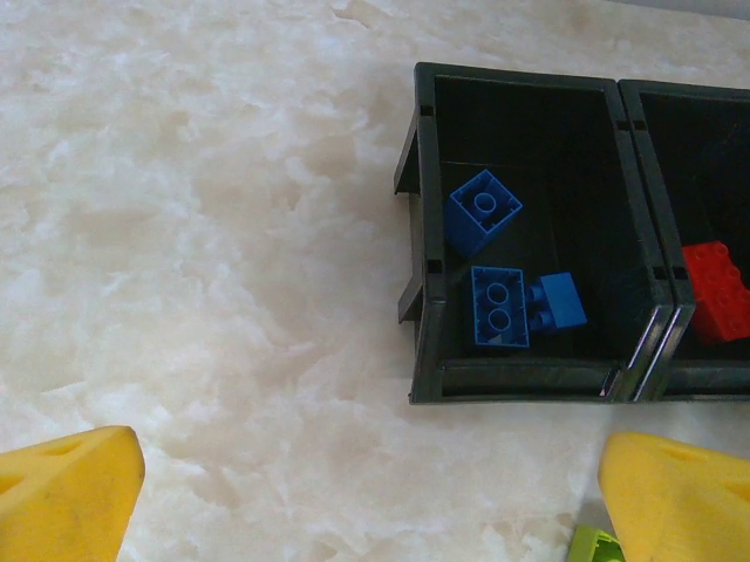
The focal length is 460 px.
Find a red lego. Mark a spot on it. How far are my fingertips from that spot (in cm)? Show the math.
Where the fingertips would meet: at (371, 452), depth: about 9.4 cm
Red lego: at (722, 295), depth: about 28.5 cm
Ahead = object depth - fingertip depth = 28.5 - 9.4 = 19.1 cm
Right of the fingertips: about 22.2 cm
Down from the fingertips: about -2.7 cm
Distance = sqrt(ahead^2 + right^2 + down^2) = sqrt(19.1^2 + 22.2^2 + (-2.7)^2) = 29.4 cm
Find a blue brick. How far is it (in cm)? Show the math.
Position in the image: (553, 301)
Opposite edges: (545, 276), (560, 331)
Apparent size = sqrt((560 - 545)^2 + (331 - 276)^2) = 57 px
Actual size: about 3.2 cm
Depth = focal length * actual size / apparent size = 460 * 3.2 / 57 = 25.8 cm
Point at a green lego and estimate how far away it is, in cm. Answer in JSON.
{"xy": [592, 545], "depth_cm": 23.0}
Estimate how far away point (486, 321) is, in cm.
26.4
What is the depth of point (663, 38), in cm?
40.1
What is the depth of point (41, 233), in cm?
27.9
